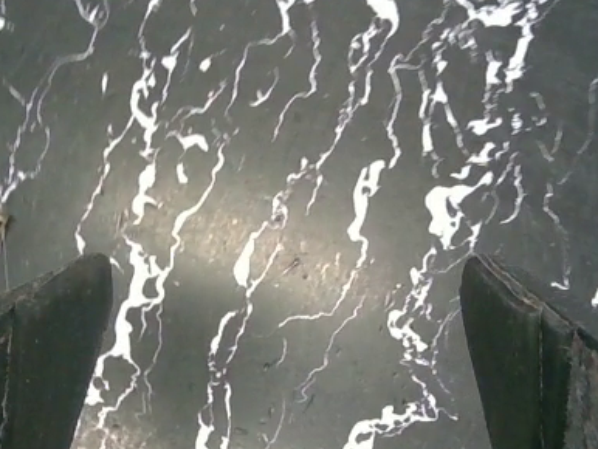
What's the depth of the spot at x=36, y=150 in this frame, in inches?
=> 13.6 inches
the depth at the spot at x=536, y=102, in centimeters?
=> 40.3 centimeters
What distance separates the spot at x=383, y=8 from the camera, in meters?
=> 0.389 meters
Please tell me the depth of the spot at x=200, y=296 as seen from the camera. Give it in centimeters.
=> 35.6 centimeters
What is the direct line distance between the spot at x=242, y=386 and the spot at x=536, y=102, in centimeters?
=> 26.5 centimeters
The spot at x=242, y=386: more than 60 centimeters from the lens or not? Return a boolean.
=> False
